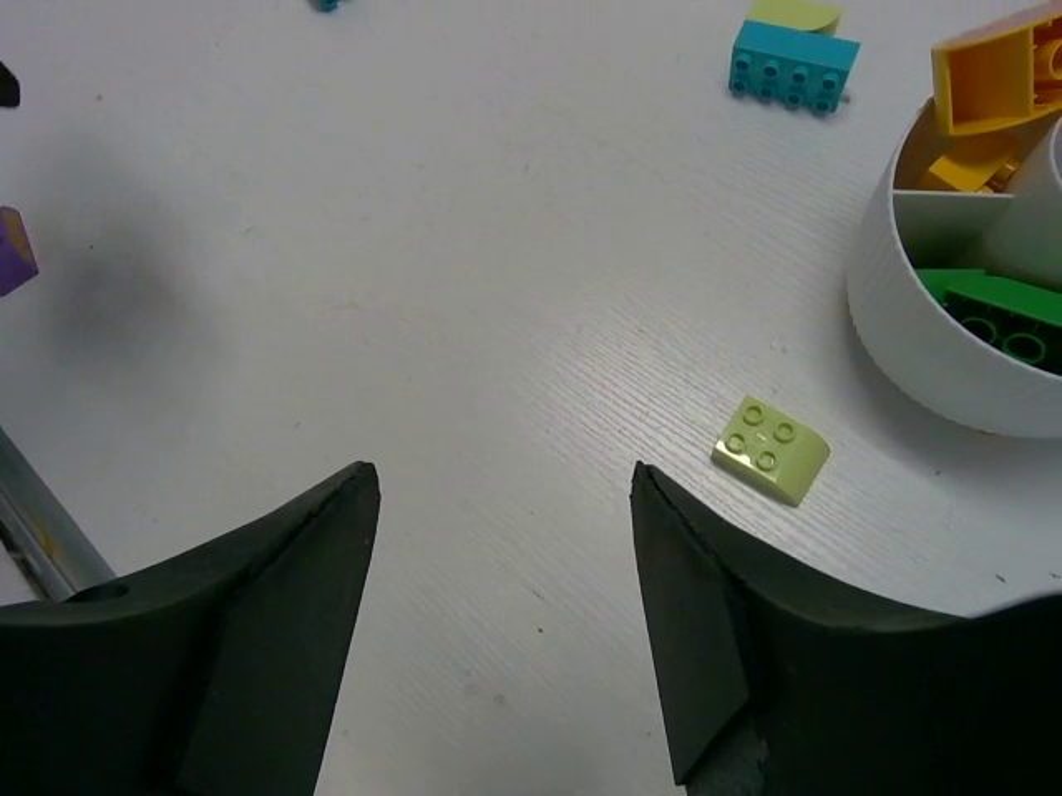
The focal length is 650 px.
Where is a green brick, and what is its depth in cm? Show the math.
Position in the image: (765, 448)
Opposite edges: (727, 426), (815, 477)
Span in the image = √((815 − 727)² + (477 − 426)²) = 102 px
Physical span ≈ 4.7 cm
Depth = focal length × physical span ÷ span in the image = 650 × 4.7 ÷ 102 = 30.0 cm
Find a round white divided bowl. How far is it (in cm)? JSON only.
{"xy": [964, 380], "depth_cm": 25.1}
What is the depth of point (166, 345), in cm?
41.4
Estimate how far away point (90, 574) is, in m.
0.378
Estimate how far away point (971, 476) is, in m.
0.301
